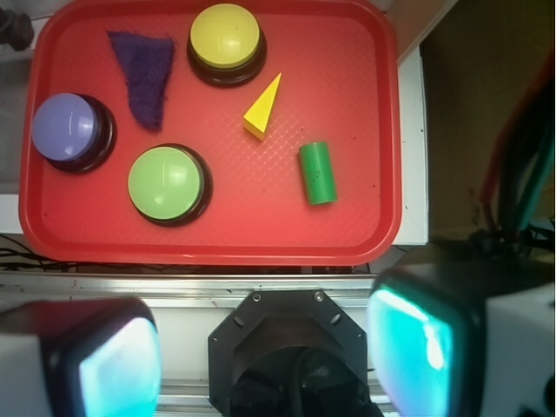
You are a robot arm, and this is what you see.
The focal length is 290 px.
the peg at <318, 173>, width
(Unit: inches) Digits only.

1.2

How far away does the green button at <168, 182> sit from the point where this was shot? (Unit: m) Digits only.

0.270

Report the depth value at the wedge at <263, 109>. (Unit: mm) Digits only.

279

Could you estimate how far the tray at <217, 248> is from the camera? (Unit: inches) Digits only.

11.9

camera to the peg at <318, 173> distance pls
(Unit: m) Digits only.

0.283

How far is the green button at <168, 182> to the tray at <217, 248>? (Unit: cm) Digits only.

8.4

